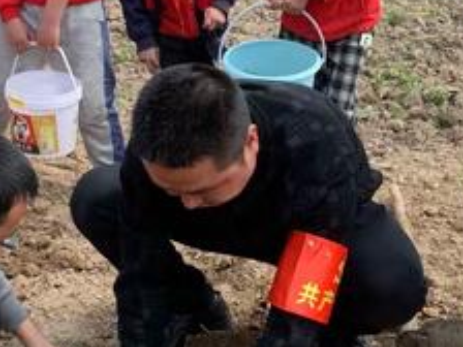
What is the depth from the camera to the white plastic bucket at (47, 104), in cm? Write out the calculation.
Edge pixels: (57, 49), (56, 159)
Actual span across the view ~ 39.1 cm
Span in pixels = sqrt((57 - 56)**2 + (159 - 49)**2) = 110 px
Focal length ~ 1010 px
Distance from the camera = focal length * actual span / span in pixels = 1010 * 39.1 / 110 = 359.0 cm
